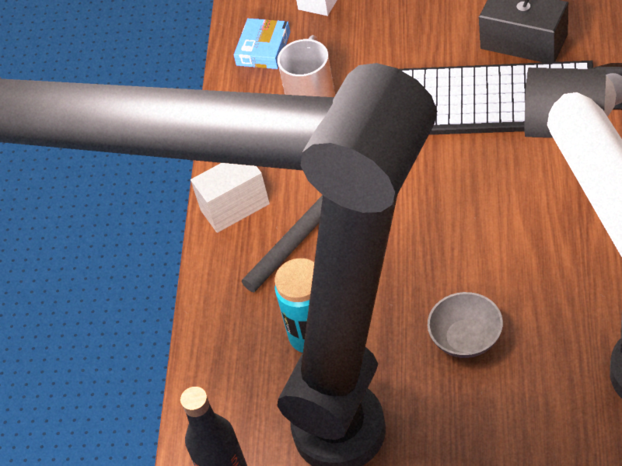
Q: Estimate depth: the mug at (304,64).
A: 2.1 metres
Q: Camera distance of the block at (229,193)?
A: 1.9 metres
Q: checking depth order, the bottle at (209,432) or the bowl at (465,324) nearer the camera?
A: the bottle
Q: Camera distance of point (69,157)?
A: 3.1 metres
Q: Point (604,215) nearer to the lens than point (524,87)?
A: yes
